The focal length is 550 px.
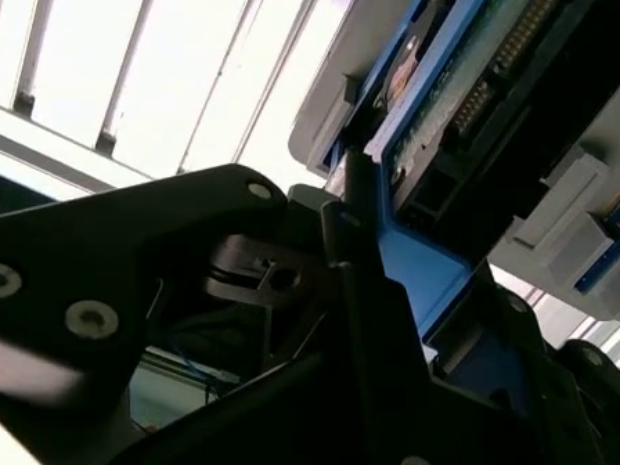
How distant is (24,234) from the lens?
0.259 feet

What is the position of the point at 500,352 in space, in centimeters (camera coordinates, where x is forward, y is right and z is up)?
(10.5, 3.8, -2.4)

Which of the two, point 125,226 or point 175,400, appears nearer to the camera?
point 125,226

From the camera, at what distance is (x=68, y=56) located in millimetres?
259

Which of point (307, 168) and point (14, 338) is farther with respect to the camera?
point (307, 168)

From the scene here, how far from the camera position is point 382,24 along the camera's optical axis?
232 millimetres

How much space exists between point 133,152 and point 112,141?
0.011 m

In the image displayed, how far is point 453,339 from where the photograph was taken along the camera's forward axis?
0.123 metres

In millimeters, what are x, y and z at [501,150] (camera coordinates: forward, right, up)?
(104, 37, 16)

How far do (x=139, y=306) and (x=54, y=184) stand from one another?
243 millimetres

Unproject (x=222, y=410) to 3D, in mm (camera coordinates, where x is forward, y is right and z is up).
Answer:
(70, -11, -23)

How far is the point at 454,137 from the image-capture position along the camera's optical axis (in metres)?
0.109

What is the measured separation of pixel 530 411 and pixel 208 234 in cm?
6.2

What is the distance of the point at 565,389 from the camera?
9.0 cm

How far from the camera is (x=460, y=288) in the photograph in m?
0.119

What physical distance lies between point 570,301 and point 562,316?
0.055 ft

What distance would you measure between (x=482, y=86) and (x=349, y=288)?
4.9 cm

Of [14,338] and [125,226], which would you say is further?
[125,226]

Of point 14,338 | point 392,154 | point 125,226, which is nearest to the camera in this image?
point 14,338

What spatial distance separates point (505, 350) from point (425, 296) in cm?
2.3

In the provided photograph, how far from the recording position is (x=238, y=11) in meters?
0.242

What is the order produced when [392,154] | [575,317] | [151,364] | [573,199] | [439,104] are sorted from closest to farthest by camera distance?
1. [439,104]
2. [392,154]
3. [573,199]
4. [575,317]
5. [151,364]

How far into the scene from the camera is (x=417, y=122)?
134mm
